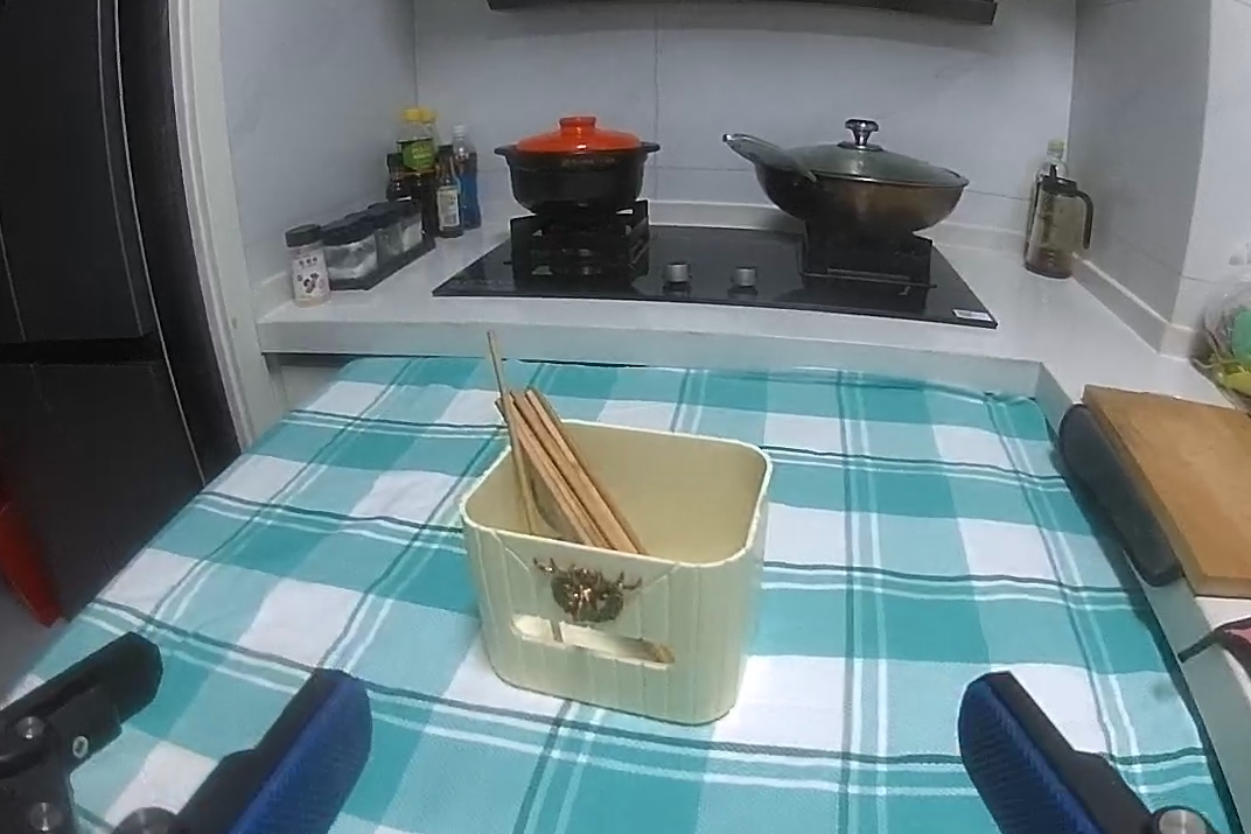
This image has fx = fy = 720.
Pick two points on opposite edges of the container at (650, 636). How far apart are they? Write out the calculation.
Real span ~ 17.4 cm
Edge pixels: (592, 703), (625, 428)
Span in pixels = sqrt((625 - 592)**2 + (703 - 428)**2) = 277 px
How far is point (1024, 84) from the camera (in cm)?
104.3
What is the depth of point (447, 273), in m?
1.026
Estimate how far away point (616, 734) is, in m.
0.394
